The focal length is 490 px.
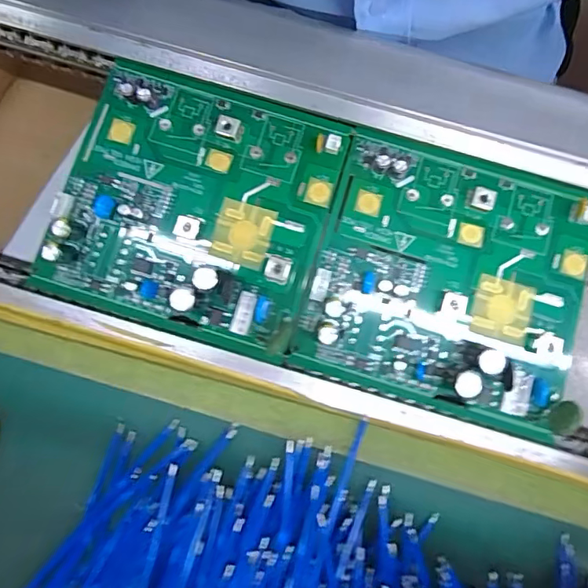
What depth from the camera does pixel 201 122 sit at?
245mm

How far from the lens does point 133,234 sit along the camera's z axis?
24.8 centimetres

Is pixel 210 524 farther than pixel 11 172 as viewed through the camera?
No

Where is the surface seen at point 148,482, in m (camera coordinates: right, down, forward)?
(-0.061, 0.077, 0.234)

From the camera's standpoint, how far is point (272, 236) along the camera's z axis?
24.5cm

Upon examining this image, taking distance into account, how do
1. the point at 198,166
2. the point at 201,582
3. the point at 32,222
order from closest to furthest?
1. the point at 201,582
2. the point at 198,166
3. the point at 32,222

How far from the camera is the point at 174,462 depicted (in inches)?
9.13

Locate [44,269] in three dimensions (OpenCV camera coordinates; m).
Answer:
(-0.123, -0.015, 0.252)

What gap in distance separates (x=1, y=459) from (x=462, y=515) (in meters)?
0.208

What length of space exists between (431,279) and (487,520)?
0.358ft

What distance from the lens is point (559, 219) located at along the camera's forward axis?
9.41 inches

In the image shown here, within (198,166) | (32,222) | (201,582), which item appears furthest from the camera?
(32,222)

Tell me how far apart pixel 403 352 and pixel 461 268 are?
0.050 meters

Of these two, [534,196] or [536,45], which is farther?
[536,45]

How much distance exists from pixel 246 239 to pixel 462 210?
11.0 cm

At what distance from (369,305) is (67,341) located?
0.139m

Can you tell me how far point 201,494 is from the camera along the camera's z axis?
0.753ft

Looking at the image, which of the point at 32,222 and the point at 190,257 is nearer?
the point at 190,257

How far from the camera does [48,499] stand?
0.793ft

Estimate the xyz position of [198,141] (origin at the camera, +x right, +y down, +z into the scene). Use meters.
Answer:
(-0.049, -0.080, 0.246)

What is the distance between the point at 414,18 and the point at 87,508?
27.5 centimetres

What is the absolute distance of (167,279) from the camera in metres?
0.247

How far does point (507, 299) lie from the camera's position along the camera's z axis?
241 millimetres
